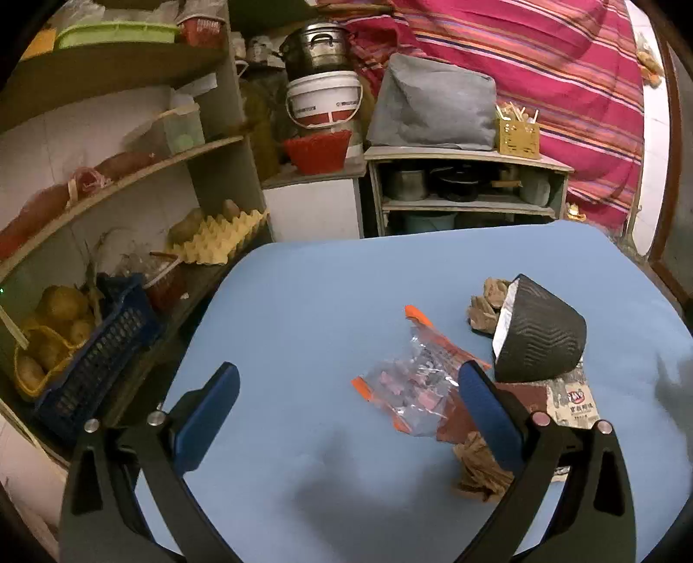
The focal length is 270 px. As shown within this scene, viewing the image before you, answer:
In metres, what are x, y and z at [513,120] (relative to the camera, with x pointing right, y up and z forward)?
(0.563, 0.556, 0.640)

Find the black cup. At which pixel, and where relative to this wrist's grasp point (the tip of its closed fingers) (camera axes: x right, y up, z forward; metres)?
(537, 338), offset (0.142, -0.005, 0.028)

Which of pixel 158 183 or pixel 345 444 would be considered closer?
pixel 345 444

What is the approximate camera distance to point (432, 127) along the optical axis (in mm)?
786

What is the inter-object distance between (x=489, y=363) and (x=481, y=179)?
0.868 metres

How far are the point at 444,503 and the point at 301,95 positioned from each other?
1140 millimetres

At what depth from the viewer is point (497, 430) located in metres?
0.069

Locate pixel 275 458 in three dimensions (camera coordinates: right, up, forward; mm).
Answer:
(-56, -135, 170)

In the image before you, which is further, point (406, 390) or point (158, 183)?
point (158, 183)

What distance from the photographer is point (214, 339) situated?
0.288 metres

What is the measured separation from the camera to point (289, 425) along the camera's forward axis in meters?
0.194

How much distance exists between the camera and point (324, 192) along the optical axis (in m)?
0.788

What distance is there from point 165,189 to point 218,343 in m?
0.676

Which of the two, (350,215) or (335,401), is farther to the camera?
(350,215)

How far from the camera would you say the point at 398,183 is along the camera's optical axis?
0.915m

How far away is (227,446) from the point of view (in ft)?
0.587

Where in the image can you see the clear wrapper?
(412, 385)

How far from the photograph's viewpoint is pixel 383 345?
251mm

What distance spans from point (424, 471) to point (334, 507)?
0.068 m
